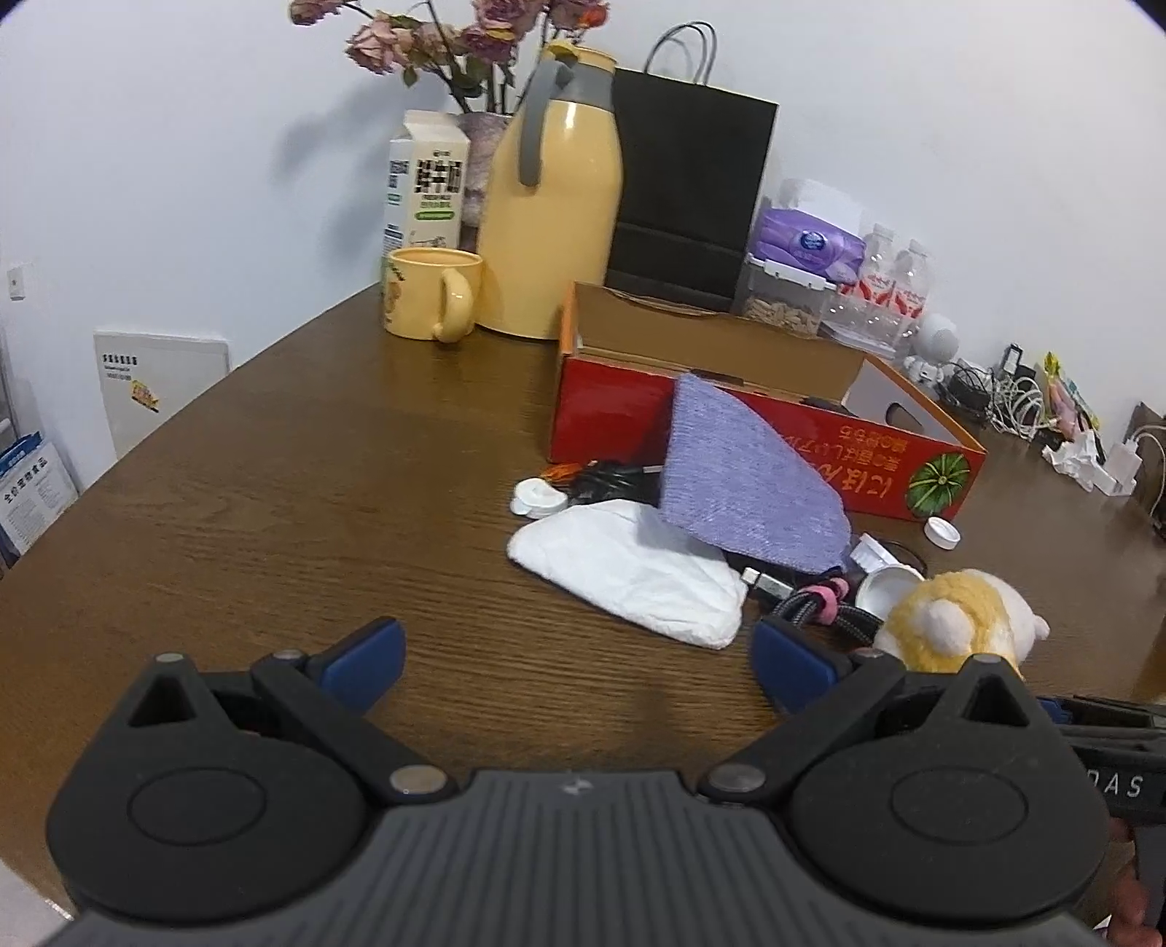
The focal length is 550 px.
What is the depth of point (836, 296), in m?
0.68
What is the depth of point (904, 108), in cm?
54.9
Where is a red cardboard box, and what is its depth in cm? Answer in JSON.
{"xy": [904, 462], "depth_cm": 33.1}
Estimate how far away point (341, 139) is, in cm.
64.1
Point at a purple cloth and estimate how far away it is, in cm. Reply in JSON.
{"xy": [734, 484], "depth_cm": 26.5}
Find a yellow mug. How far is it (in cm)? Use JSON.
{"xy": [431, 284], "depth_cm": 46.1}
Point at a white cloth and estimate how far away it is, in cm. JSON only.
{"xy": [613, 553], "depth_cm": 25.8}
